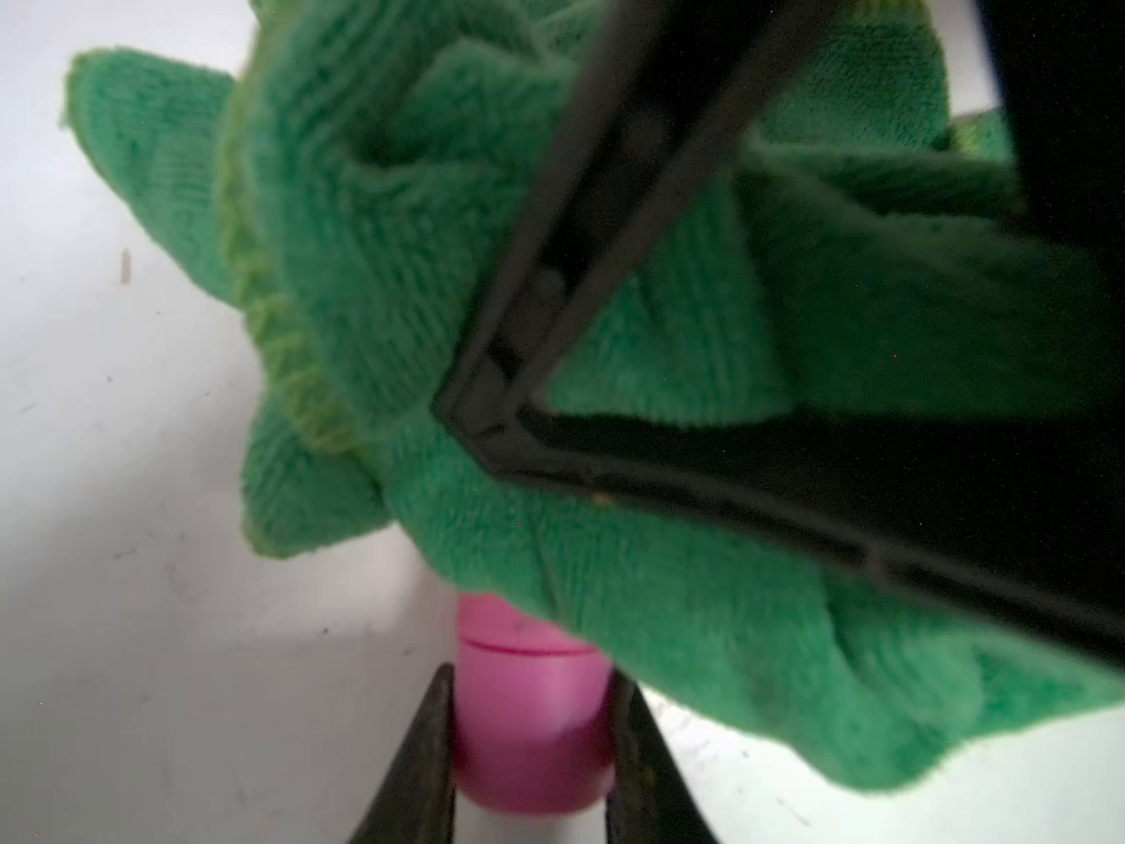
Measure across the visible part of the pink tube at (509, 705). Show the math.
Actual size ≈ 2.7 cm
Opposite edges: (454, 705), (607, 705)
Size in pixels = 607 - 454 = 153 px
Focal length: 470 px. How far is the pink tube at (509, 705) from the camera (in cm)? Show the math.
Distance from the camera = focal length * actual size / size in pixels = 470 * 2.7 / 153 = 8.3 cm
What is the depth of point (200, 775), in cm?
9.6
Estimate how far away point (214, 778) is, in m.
0.096
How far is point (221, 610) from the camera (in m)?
0.100
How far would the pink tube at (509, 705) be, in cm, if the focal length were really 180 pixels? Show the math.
Distance from the camera = focal length * actual size / size in pixels = 180 * 2.7 / 153 = 3.2 cm
